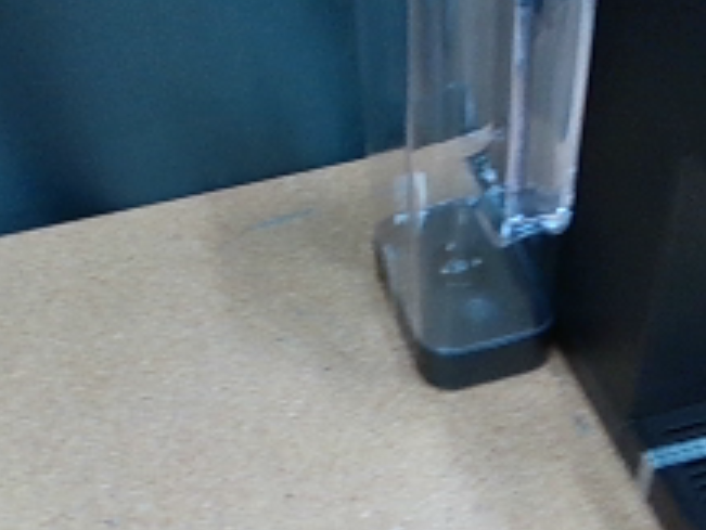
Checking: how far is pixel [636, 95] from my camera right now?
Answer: about 15.6 in
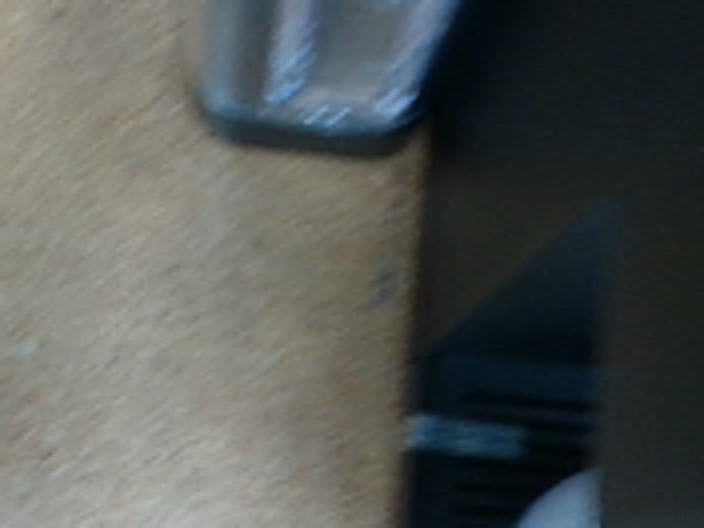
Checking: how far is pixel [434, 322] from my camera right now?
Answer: about 13.7 in
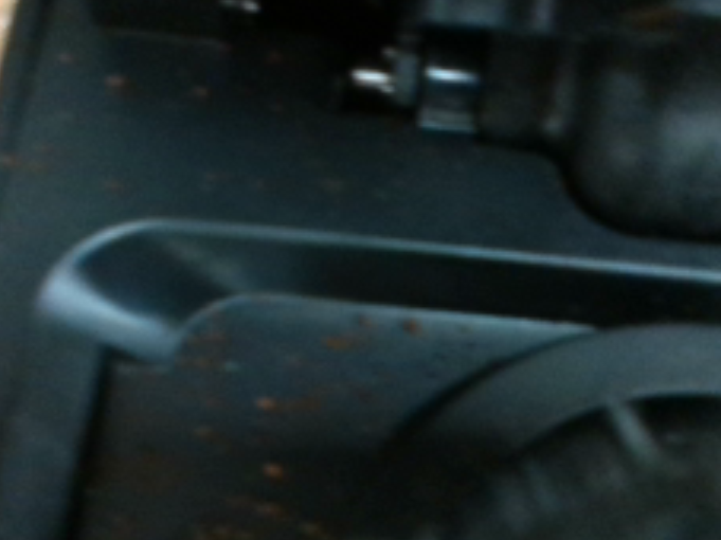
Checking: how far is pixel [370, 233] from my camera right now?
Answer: about 3.0 in
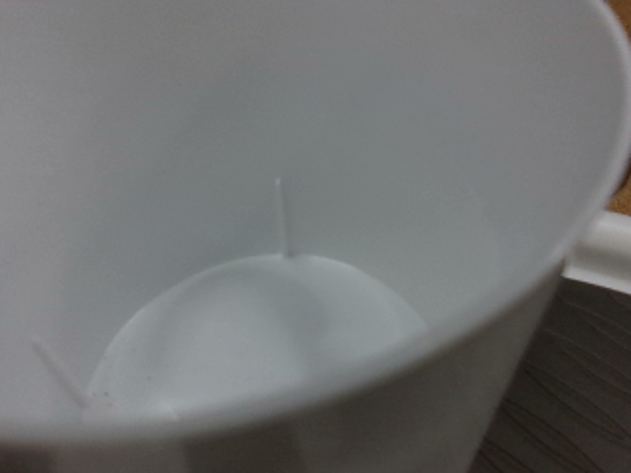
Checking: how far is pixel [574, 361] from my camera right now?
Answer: about 4.8 in
